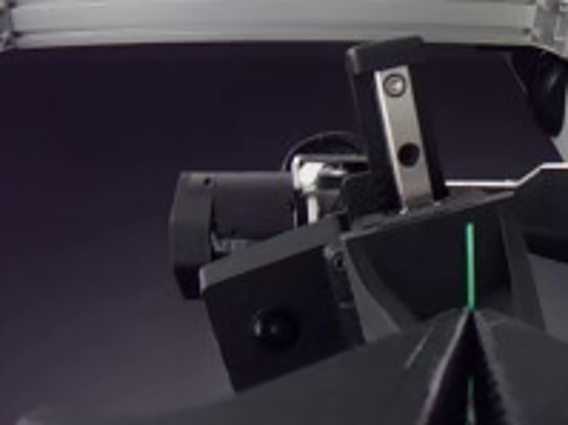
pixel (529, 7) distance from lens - 0.687 meters.
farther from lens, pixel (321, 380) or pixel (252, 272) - Pixel (252, 272).
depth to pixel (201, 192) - 0.295 meters.
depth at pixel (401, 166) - 0.176 meters.
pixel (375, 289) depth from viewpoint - 0.160 meters.
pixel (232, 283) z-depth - 0.206 meters.
